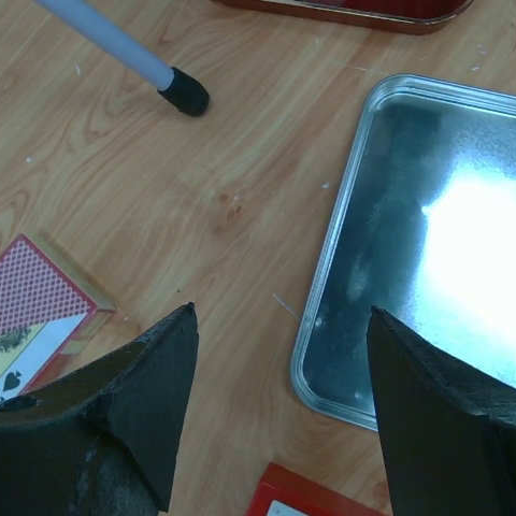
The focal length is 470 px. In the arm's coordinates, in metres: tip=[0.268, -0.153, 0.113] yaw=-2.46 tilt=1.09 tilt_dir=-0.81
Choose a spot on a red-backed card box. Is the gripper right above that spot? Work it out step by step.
Red-backed card box: at (25, 319)
Where the gripper would land: (311, 331)
Gap right in the picture ≈ -0.152 m
Gap up in the picture ≈ 0.005 m
Picture right, in the arm's axes = (cos(yaw), sin(yaw)) = (cos(-2.46), sin(-2.46)) = (-0.777, -0.630)
Picture up, in the arm's axes = (-sin(yaw), cos(yaw)) = (0.630, -0.777)
Move = gap right * picture right + gap up * picture up = -0.152 * (-0.777, -0.630) + 0.005 * (0.630, -0.777) = (0.121, 0.092) m
Goal = tip + move = (0.268, -0.153) + (0.121, 0.092) = (0.389, -0.061) m
Length of the move = sqrt(0.121^2 + 0.092^2) = 0.152 m
Lined up (within 0.02 m)? 0.152 >= 0.02, so no
